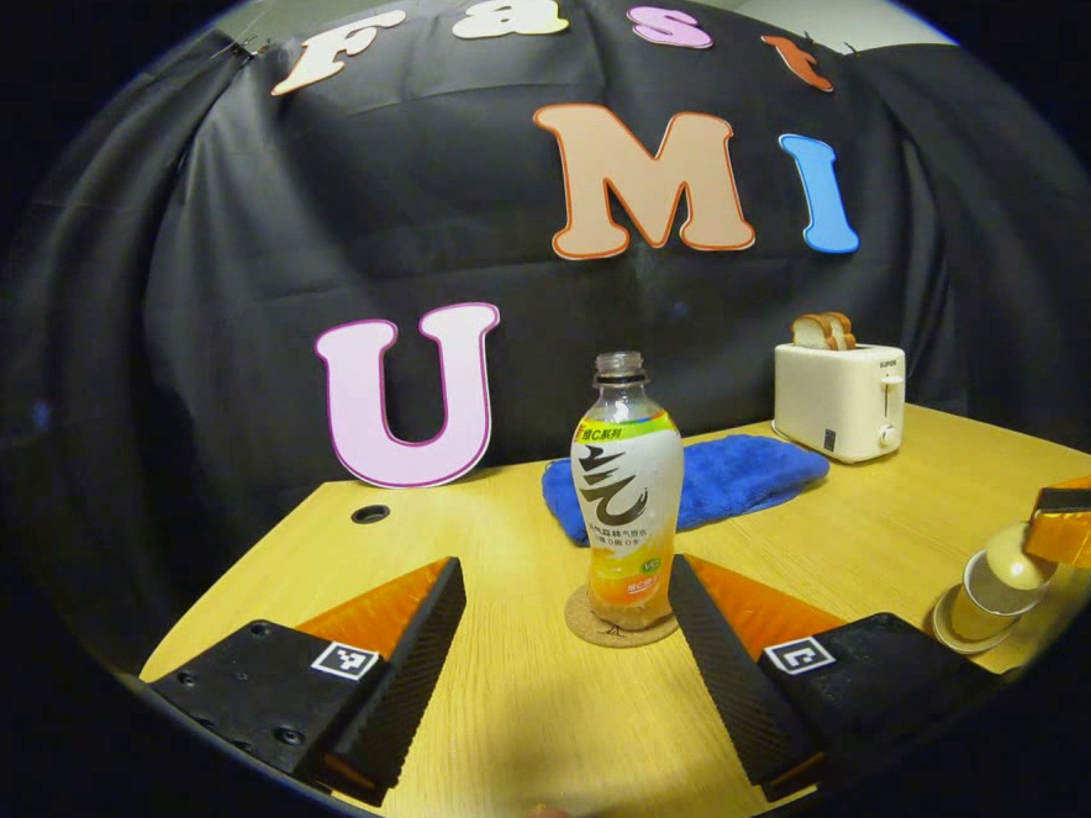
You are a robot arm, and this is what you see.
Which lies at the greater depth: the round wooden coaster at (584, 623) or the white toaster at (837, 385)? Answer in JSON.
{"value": "white toaster"}
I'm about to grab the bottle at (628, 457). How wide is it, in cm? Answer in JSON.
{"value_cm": 5.1}
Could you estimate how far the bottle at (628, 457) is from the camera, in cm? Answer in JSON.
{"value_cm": 17.1}
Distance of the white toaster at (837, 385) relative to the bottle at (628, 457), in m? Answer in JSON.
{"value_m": 0.385}
